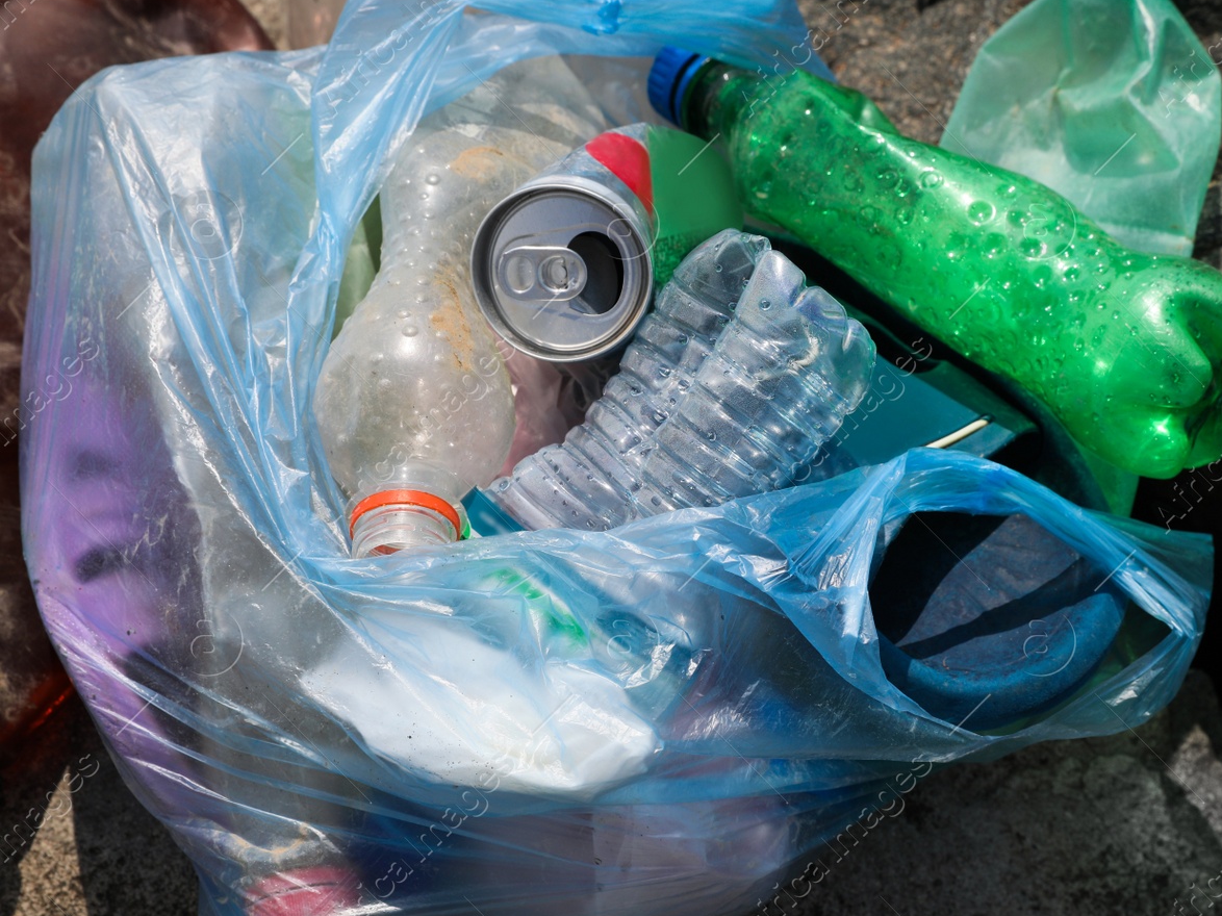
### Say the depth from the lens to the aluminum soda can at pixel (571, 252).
That's 54.9 centimeters.

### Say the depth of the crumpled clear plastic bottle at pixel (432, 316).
That's 56.2 centimeters.

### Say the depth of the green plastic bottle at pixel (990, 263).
That's 58.9 centimeters.

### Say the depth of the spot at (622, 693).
That's 51.0 centimeters.

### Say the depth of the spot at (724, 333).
That's 56.8 centimeters.

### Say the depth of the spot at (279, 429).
That's 53.5 centimeters.

